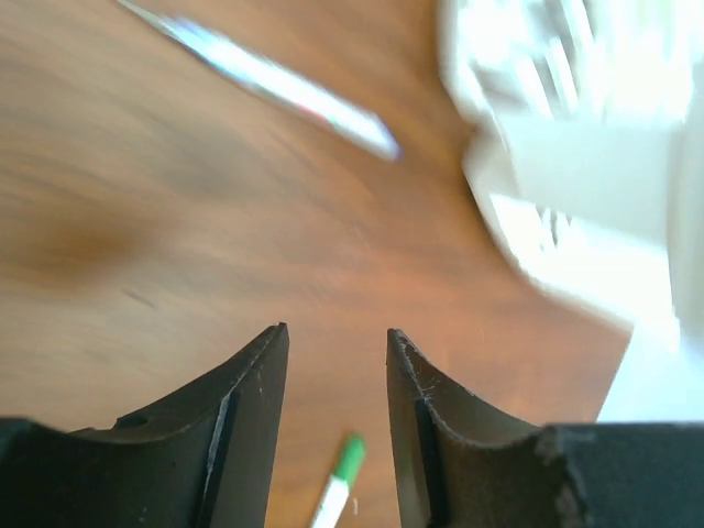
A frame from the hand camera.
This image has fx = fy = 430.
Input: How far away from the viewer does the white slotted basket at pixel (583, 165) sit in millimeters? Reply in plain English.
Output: I'd estimate 184mm.
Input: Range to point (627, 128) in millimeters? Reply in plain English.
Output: Point (627, 128) sits about 157mm away.
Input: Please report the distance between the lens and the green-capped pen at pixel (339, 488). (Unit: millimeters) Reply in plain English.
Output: That's 284mm.
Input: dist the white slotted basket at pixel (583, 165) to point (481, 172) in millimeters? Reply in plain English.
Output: Straight line: 71mm.
